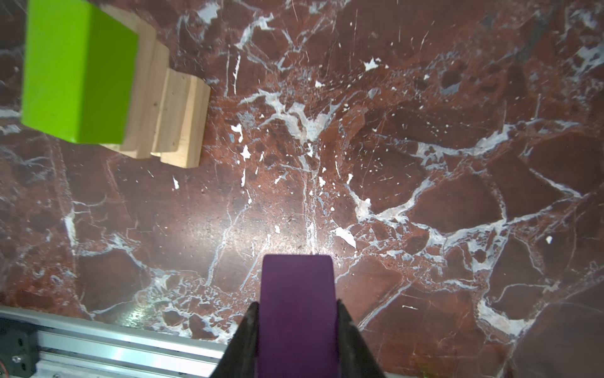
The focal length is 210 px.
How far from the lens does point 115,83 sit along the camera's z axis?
0.117 metres

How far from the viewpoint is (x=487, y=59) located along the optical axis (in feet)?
0.627

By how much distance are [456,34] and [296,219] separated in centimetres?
21.6

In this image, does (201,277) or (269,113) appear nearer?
(269,113)

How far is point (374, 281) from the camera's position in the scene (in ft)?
0.773

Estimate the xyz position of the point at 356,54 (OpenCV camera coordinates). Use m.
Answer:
(0.058, -0.118, 0.197)

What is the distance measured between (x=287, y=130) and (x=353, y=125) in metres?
0.065

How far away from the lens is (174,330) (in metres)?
0.264

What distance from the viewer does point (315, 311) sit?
8.1 centimetres

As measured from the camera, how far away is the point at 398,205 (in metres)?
0.219

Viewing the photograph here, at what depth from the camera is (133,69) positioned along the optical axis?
4.95 inches

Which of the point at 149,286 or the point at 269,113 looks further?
the point at 149,286

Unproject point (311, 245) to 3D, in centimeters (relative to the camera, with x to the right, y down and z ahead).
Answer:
(2.0, 5.6, 23.3)

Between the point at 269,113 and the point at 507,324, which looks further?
the point at 507,324

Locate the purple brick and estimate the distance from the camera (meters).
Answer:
(296,278), 0.087 meters

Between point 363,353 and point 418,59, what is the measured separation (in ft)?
0.738

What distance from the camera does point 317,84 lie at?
204mm

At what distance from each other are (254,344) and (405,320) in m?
0.236
